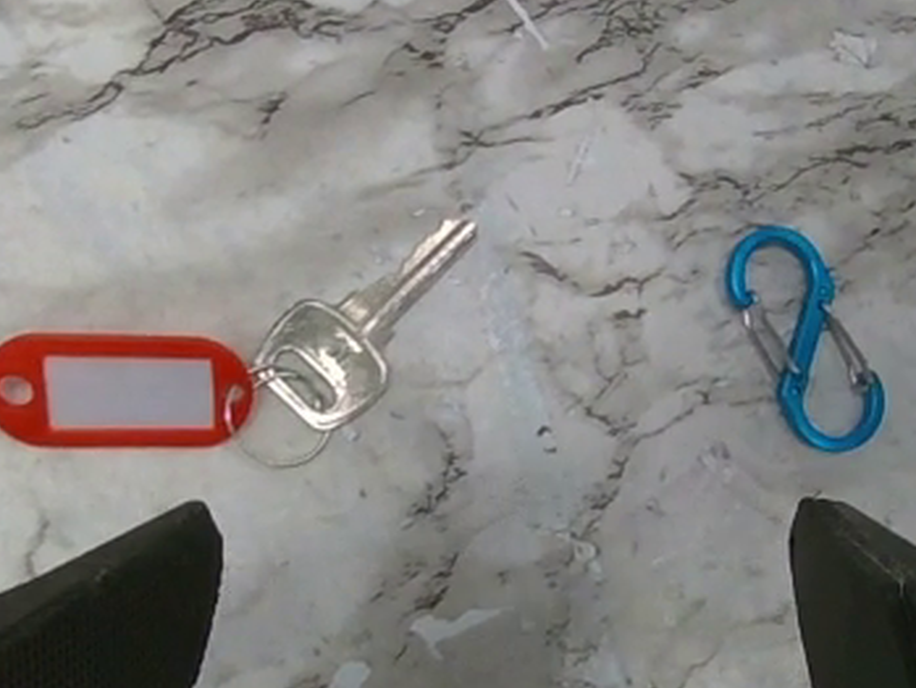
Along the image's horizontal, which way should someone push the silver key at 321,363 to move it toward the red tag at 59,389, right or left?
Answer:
left
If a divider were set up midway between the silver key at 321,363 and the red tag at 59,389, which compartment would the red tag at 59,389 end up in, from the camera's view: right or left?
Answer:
left
